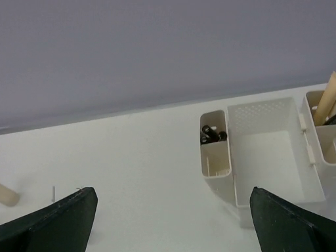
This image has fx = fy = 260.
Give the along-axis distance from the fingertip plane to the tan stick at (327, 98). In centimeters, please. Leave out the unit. 23.0
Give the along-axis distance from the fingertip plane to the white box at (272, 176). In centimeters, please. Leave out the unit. 20.7
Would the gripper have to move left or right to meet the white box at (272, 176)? right
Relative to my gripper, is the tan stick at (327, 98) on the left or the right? right
